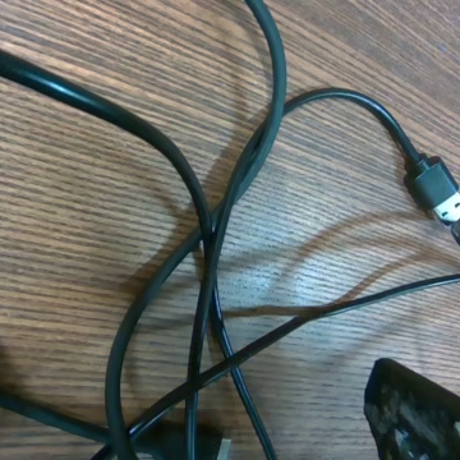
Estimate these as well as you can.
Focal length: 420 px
three-part end effector move to the plug at pixel column 431, row 184 = Right 4.1 inches / up 0.6 inches / forward 3.4 inches.
